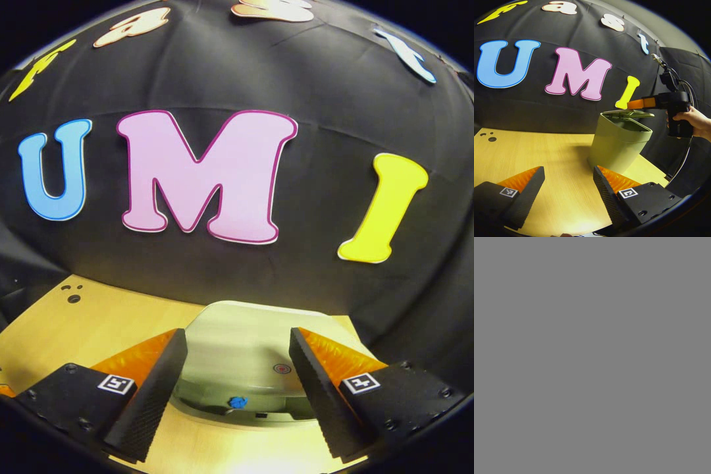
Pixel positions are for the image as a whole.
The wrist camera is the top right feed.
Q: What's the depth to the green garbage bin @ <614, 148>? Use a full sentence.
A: The green garbage bin @ <614, 148> is at a depth of 36.8cm.
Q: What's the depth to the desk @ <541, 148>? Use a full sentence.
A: The desk @ <541, 148> is at a depth of 50.1cm.
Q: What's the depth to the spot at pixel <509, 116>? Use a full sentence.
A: The spot at pixel <509, 116> is at a depth of 47.1cm.
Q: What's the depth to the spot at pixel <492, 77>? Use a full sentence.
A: The spot at pixel <492, 77> is at a depth of 29.1cm.
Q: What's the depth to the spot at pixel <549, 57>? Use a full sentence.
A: The spot at pixel <549, 57> is at a depth of 41.3cm.
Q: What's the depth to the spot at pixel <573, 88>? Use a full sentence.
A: The spot at pixel <573, 88> is at a depth of 56.4cm.
